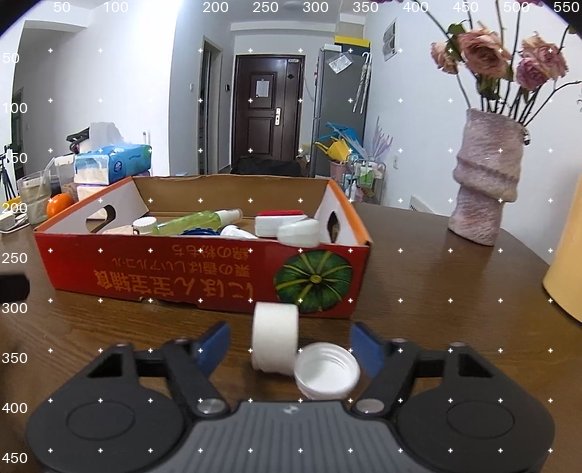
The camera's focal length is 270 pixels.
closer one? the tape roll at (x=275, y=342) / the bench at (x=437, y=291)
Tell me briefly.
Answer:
the tape roll
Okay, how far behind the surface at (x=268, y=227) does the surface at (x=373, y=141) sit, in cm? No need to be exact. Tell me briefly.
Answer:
Around 195 cm deeper.
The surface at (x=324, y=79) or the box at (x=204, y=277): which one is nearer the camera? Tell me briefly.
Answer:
The box at (x=204, y=277) is closest.
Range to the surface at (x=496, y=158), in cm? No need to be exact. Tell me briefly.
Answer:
About 33 cm from the camera.
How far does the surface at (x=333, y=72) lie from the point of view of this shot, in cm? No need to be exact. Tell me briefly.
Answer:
The camera is 235 cm from the surface at (x=333, y=72).
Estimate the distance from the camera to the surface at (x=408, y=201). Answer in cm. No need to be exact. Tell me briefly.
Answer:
About 145 cm.
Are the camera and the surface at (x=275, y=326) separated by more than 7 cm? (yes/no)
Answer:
Yes.
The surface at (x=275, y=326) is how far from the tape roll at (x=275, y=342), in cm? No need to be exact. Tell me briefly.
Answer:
The distance is about 1 cm.
